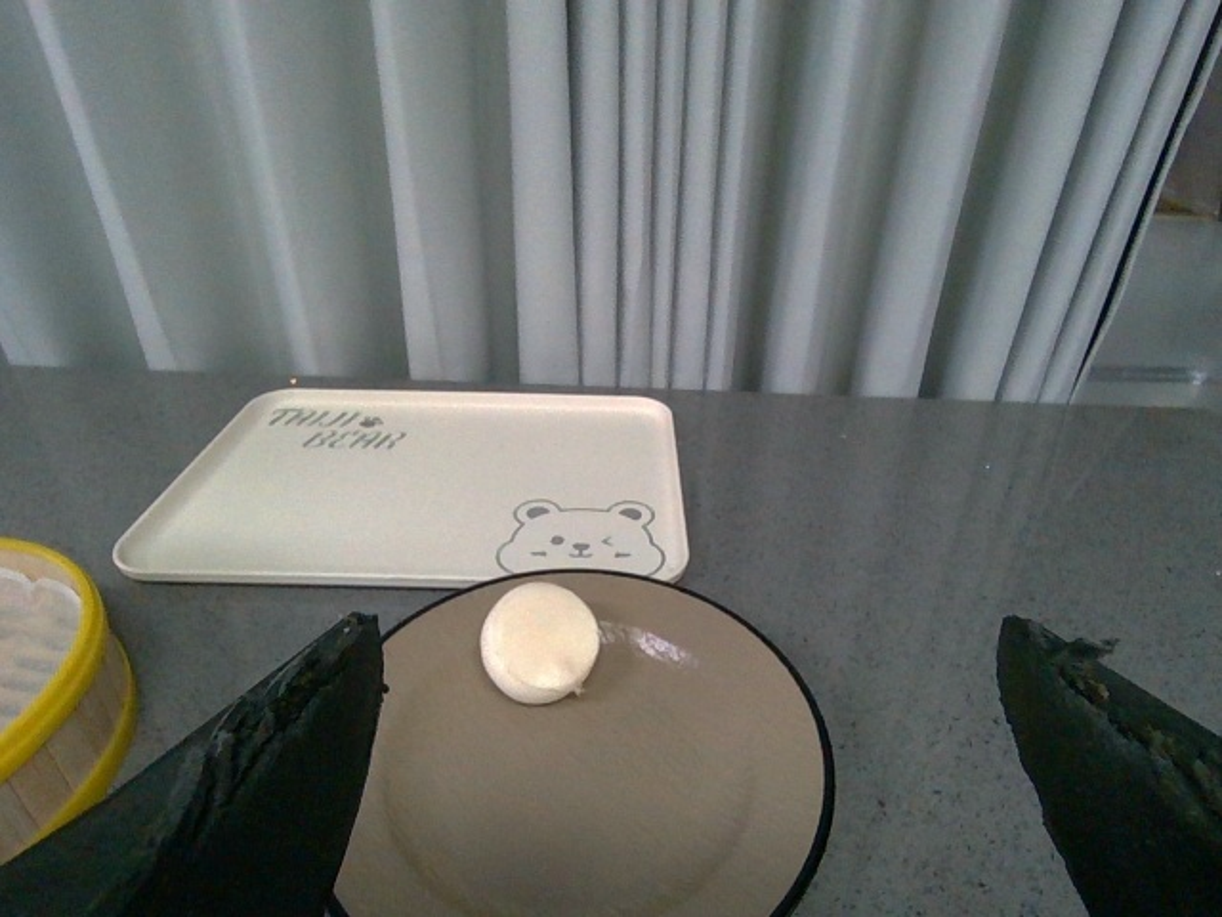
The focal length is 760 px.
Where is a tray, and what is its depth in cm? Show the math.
Location: (325, 486)
Edges: (170, 483), (680, 495)
Apparent size = √((680 − 170)² + (495 − 483)²) = 510 px
Physical size ≈ 37.8 cm
Distance = focal length × physical size / apparent size = 760 × 37.8 / 510 = 56.3 cm
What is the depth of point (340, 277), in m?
0.709
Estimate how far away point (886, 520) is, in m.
0.556
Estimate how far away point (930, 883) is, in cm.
31.2
